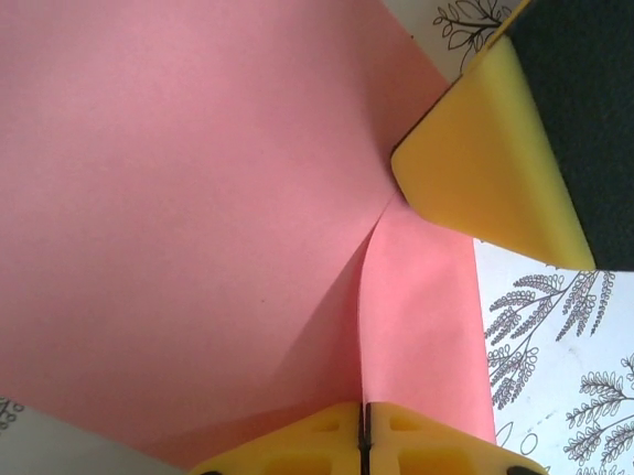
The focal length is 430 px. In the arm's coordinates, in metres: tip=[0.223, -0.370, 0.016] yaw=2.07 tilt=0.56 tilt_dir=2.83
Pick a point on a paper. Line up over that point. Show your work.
Paper: at (196, 186)
Where the gripper would land: (361, 419)
Gap right in the picture ~ -0.033 m
Gap up in the picture ~ 0.050 m
Picture right, in the arm's axes = (cos(yaw), sin(yaw)) = (cos(2.07), sin(2.07)) = (-0.479, 0.878)
Picture up, in the arm's axes = (-sin(yaw), cos(yaw)) = (-0.878, -0.479)
Move = gap right * picture right + gap up * picture up = -0.033 * (-0.479, 0.878) + 0.050 * (-0.878, -0.479) = (-0.028, -0.053) m
Target = tip + move = (0.223, -0.370) + (-0.028, -0.053) = (0.195, -0.423) m
Distance to move = sqrt((-0.028)**2 + (-0.053)**2) = 0.060 m
Lined up already (within 0.02 m)? 0.060 >= 0.02, so no
